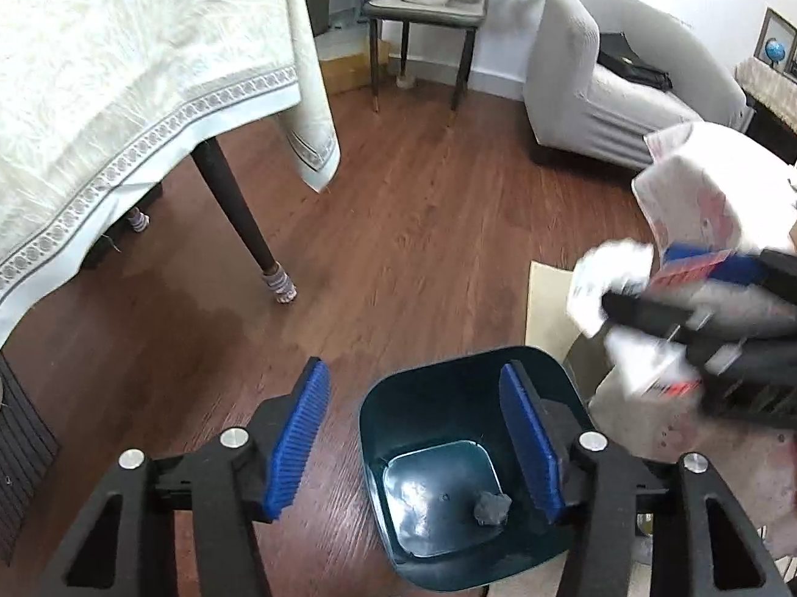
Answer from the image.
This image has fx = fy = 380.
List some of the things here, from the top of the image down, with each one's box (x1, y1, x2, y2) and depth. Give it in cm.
- black bag: [597, 33, 673, 92]; 103.2 cm
- dark green trash bin: [359, 347, 593, 592]; 55.6 cm

